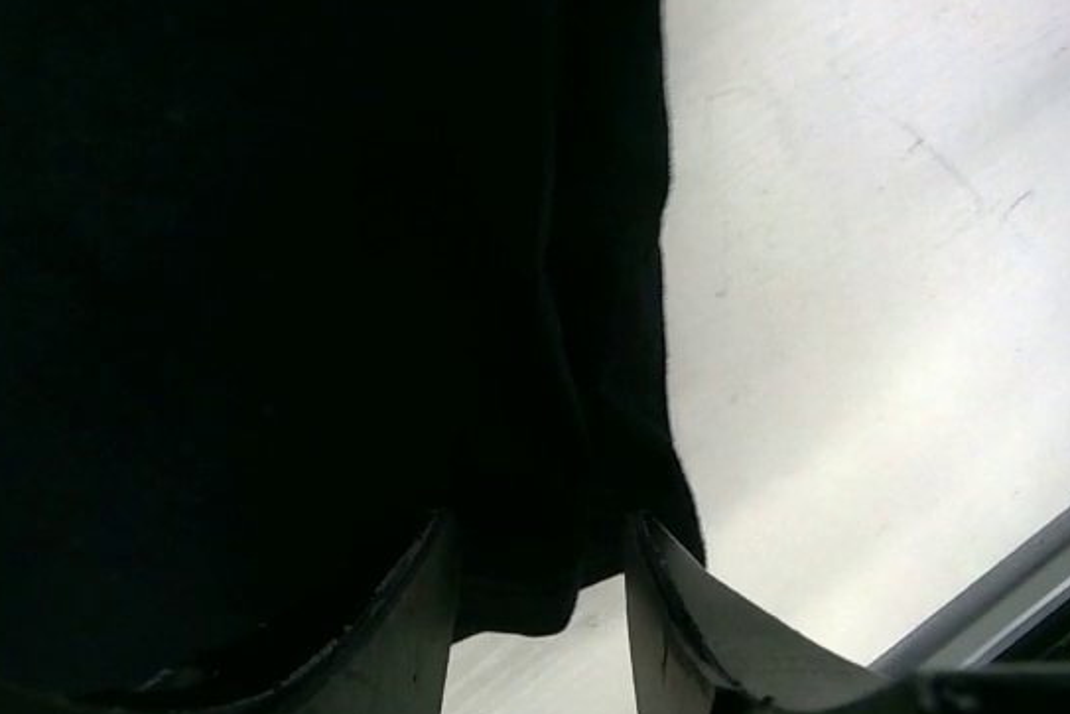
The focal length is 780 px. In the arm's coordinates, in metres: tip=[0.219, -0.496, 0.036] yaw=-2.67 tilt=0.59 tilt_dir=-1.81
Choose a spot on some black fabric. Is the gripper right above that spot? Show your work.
Black fabric: pixel (304, 223)
Going straight down, the gripper lands at: (524, 498)
Gap right in the picture ≈ -0.035 m
Gap up in the picture ≈ 0.057 m
Picture right, in the arm's axes = (cos(yaw), sin(yaw)) = (cos(-2.67), sin(-2.67)) = (-0.891, -0.454)
Picture up, in the arm's axes = (-sin(yaw), cos(yaw)) = (0.454, -0.891)
Move = gap right · picture right + gap up · picture up = -0.035 · (-0.891, -0.454) + 0.057 · (0.454, -0.891) = (0.057, -0.035) m
New position = tip + move = (0.219, -0.496) + (0.057, -0.035) = (0.276, -0.531) m
Distance to move = √(0.057² + (-0.035)²) = 0.067 m
Lined up (within 0.02 m)? 0.067 ≥ 0.02, so no
